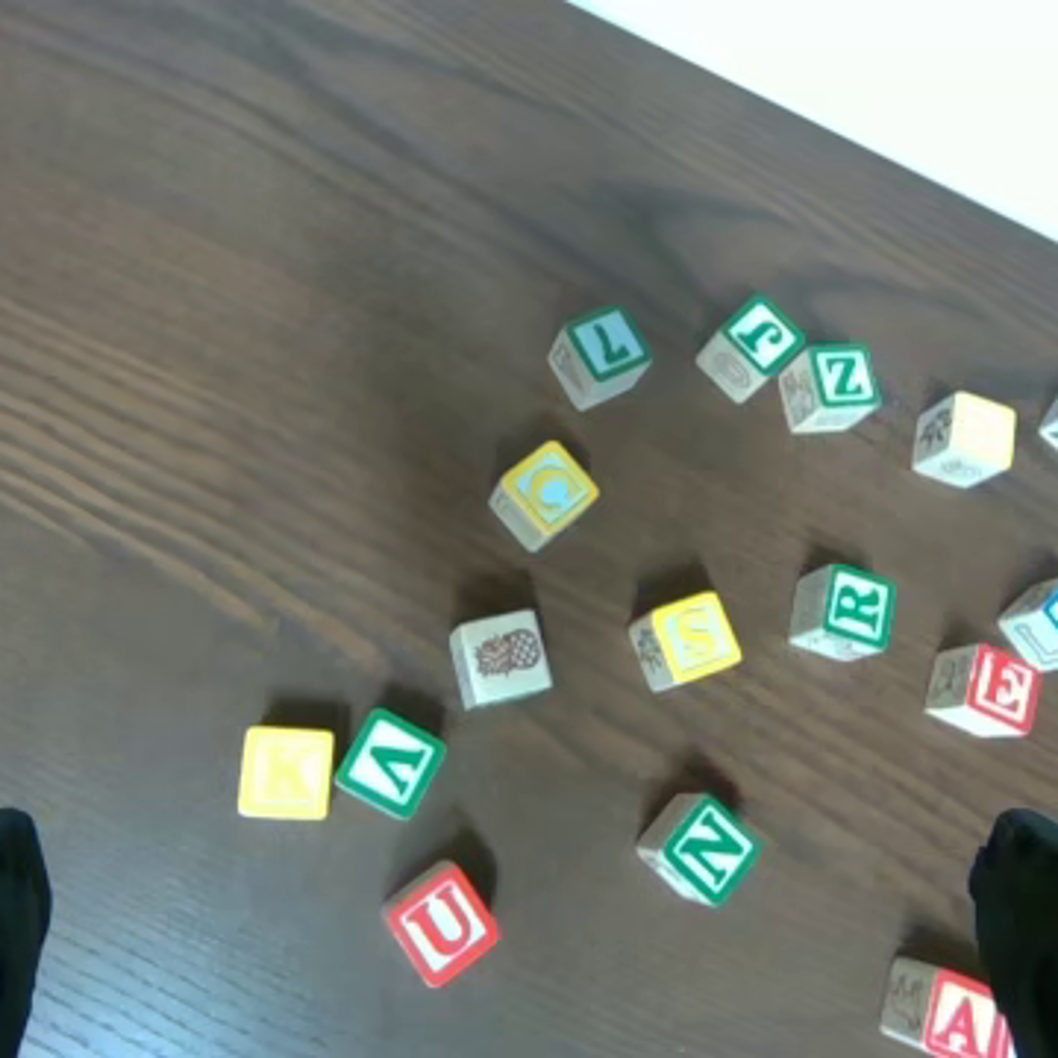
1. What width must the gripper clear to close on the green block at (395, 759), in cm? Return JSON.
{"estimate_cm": 2.9}
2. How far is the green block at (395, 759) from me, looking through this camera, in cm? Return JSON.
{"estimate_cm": 34.0}
